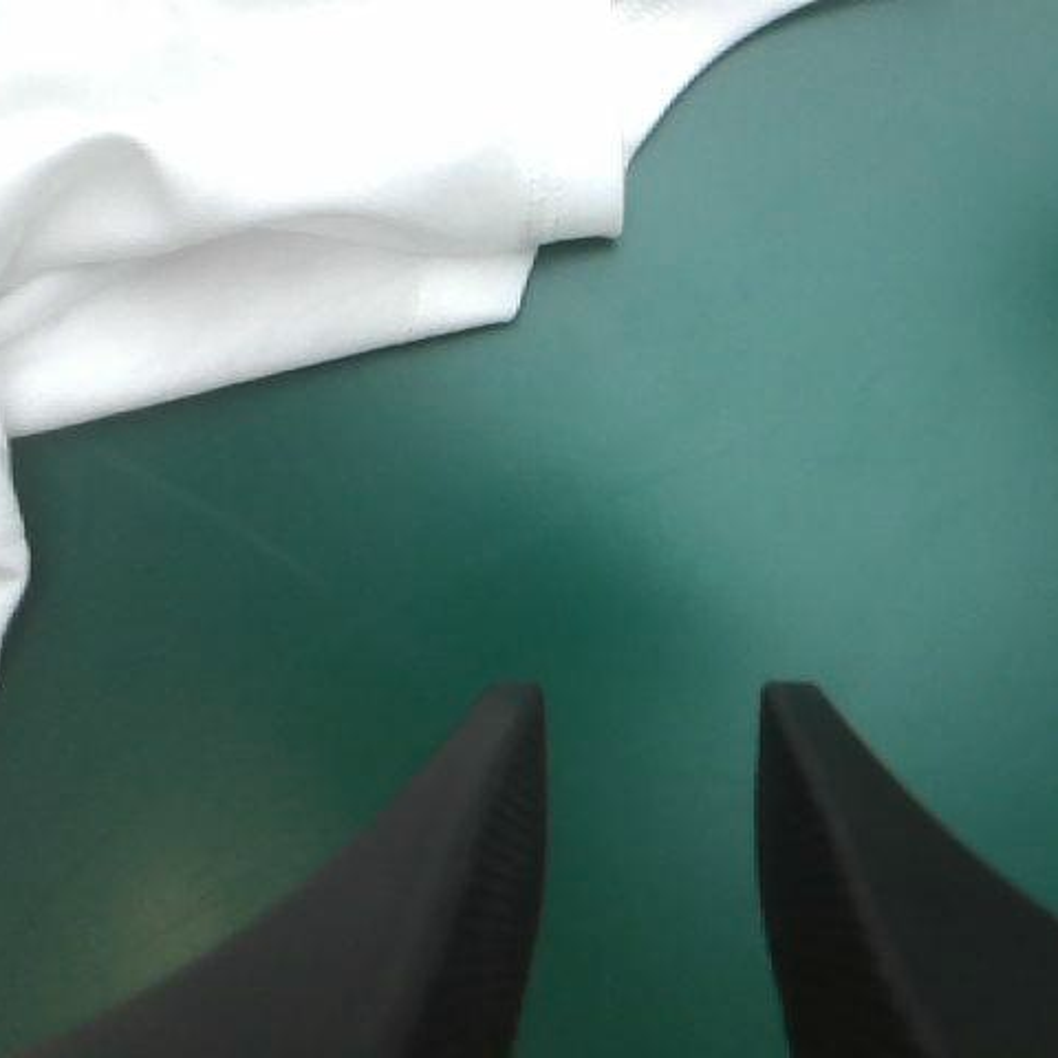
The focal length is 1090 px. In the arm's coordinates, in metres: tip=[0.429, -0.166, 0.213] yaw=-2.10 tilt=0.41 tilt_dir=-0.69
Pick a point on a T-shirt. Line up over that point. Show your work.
T-shirt: pixel (265, 199)
Spot straight below the gripper: (618, 632)
Offset right in the image ≈ -0.071 m
Offset up in the image ≈ 0.094 m
Image right, in the arm's axes = (cos(yaw), sin(yaw)) = (cos(-2.10), sin(-2.10)) = (-0.505, -0.863)
Image up, in the arm's axes = (-sin(yaw), cos(yaw)) = (0.863, -0.505)
Move = offset right * image right + offset up * image up = -0.071 * (-0.505, -0.863) + 0.094 * (0.863, -0.505) = (0.117, 0.014) m
Target = tip + move = (0.429, -0.166) + (0.117, 0.014) = (0.546, -0.152) m
Distance to move = sqrt(0.117^2 + 0.014^2) = 0.118 m
Lined up already (within 0.02 m)? 0.118 >= 0.02, so no
